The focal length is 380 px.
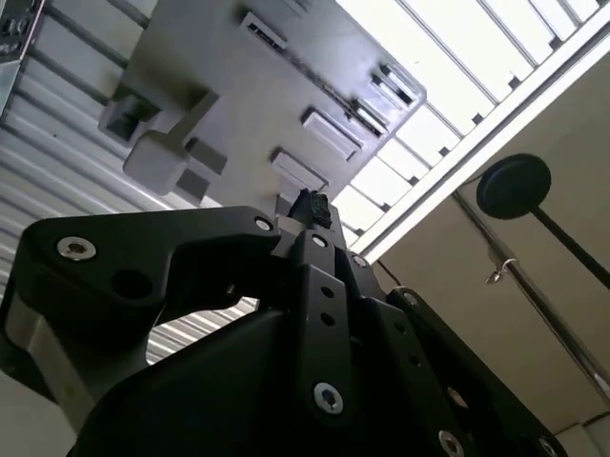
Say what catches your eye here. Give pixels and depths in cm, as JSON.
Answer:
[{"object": "ram", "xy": [330, 84], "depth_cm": 31.8}]

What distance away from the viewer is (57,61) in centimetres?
31.4

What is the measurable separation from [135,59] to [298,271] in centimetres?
29.5

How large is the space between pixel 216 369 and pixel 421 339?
0.06 metres

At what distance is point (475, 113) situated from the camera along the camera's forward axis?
13.52 inches

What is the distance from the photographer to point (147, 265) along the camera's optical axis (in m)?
0.07

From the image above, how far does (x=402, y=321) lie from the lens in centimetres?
9.4

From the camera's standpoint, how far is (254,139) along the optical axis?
34.4cm

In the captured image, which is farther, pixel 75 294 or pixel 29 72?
pixel 29 72

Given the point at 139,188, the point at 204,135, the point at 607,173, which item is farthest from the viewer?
the point at 607,173

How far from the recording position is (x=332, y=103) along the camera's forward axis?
327mm

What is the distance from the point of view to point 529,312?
158.9cm

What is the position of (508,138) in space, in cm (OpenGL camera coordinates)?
(19.1, 8.3, -35.0)

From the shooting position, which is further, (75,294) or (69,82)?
(69,82)

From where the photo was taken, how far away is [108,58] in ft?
1.03

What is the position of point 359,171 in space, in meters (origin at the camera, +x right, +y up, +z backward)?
(0.054, 0.054, -0.364)

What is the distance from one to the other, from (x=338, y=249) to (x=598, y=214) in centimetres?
156.2

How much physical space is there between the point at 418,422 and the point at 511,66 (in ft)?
1.13
